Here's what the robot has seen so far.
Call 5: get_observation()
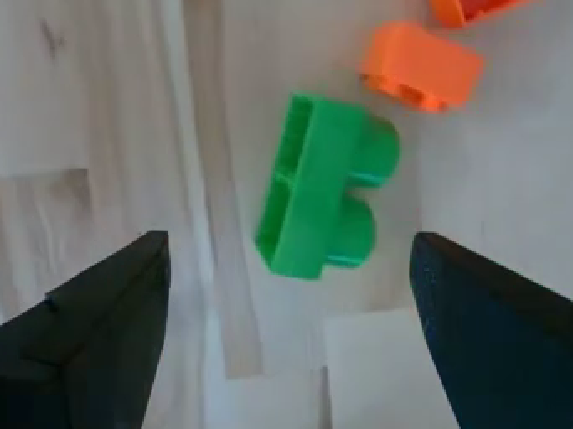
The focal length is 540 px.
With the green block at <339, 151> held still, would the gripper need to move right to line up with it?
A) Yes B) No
A)
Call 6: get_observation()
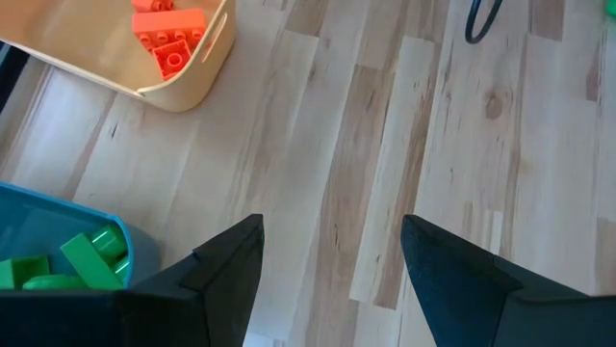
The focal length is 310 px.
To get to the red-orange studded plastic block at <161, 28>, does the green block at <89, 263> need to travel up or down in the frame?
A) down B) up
B)
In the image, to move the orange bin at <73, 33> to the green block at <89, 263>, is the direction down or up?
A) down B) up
A)
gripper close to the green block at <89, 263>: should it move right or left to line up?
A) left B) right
A)
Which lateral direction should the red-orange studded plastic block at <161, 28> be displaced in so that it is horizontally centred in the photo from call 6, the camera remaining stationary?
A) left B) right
B)
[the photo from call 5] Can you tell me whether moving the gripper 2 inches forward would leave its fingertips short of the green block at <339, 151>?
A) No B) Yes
B)
